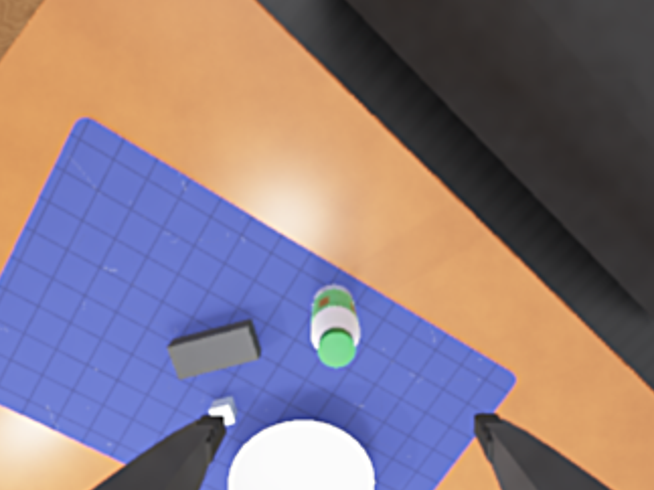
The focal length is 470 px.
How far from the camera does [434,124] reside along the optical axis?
45.90 inches

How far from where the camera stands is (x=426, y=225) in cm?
47.6

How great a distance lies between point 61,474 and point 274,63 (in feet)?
1.636

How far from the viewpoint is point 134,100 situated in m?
0.454

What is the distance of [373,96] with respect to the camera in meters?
1.153

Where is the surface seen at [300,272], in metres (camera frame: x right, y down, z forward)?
(-0.025, 0.030, 0.483)

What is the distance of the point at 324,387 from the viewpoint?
50.8cm

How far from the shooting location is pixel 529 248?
4.018 feet

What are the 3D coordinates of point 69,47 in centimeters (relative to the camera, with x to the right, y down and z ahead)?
(-22.8, -17.5, 44.6)

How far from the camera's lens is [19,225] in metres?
0.476

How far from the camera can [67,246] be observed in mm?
478

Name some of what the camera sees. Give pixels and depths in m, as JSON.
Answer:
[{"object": "block", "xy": [215, 349], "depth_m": 0.473}, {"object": "bowl", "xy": [300, 482], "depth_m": 0.526}, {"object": "cube", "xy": [225, 407], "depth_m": 0.489}, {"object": "bottle", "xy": [335, 324], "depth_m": 0.389}]
